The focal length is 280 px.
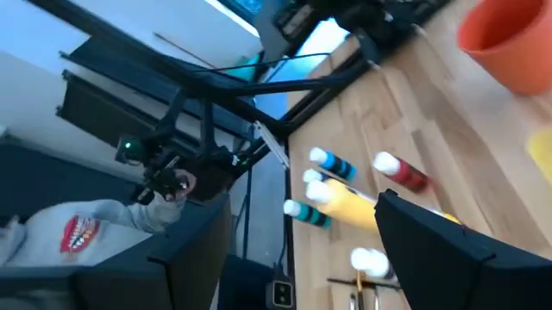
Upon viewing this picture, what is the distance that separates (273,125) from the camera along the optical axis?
30.96 inches

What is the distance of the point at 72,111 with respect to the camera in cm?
270.4

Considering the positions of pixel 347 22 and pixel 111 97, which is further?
pixel 111 97

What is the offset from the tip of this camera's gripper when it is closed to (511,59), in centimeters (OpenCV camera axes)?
(24.0, -12.4, 19.3)

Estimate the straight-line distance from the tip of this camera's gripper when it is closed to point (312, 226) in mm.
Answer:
502

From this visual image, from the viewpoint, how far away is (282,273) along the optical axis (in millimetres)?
570

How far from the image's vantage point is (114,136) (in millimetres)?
2904

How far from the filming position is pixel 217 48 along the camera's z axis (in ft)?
11.744

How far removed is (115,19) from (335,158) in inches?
143.63

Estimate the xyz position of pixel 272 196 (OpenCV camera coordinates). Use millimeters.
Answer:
(-74, 337, 2306)

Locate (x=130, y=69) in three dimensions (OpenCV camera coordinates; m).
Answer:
(-1.457, -0.834, 2.671)

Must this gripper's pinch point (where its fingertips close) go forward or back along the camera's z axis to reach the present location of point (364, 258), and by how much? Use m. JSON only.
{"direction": "forward", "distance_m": 0.239}

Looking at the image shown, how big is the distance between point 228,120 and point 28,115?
6.232ft

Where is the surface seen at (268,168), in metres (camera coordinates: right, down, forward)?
(-0.122, 0.115, 2.577)

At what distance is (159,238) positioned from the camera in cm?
6.8

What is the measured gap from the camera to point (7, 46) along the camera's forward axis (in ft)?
7.578

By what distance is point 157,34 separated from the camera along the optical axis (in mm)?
3329

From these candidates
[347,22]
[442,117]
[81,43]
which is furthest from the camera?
[81,43]

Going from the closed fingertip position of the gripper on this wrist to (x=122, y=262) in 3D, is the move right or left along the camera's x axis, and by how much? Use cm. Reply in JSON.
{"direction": "left", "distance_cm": 4.3}

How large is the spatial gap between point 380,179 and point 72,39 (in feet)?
10.990

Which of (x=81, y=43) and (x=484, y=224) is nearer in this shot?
(x=484, y=224)

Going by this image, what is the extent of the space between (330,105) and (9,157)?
7.056 feet

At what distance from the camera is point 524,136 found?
34.8cm

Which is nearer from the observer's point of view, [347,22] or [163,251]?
[163,251]

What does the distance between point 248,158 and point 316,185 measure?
0.587 metres

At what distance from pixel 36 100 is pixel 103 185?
1.369 meters

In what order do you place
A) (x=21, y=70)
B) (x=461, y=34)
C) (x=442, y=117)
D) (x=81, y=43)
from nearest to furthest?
(x=461, y=34) → (x=442, y=117) → (x=21, y=70) → (x=81, y=43)
